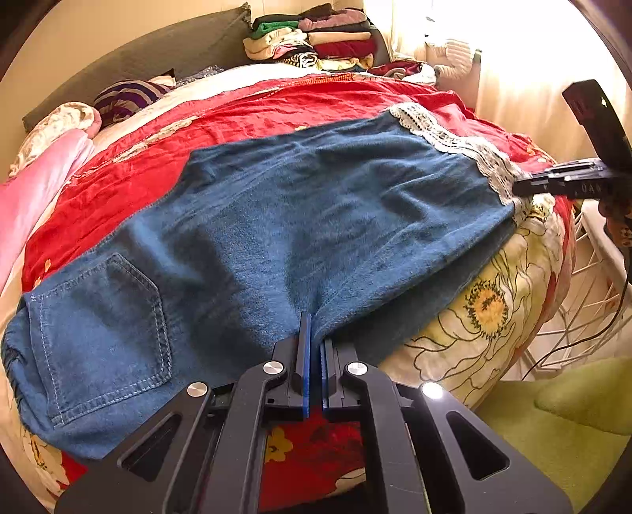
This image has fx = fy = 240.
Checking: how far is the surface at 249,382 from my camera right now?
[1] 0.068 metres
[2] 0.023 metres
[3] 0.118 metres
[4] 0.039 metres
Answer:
[1] 0.068 metres
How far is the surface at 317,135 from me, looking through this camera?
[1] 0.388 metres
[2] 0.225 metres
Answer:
[2] 0.225 metres
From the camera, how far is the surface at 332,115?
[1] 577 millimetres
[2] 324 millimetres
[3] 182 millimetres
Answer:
[2] 324 millimetres
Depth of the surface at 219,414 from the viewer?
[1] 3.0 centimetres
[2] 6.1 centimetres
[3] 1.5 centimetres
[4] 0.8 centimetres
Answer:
[2] 6.1 centimetres
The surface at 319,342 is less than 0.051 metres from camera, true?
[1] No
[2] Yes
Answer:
[1] No
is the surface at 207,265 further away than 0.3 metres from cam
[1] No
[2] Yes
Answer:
[1] No
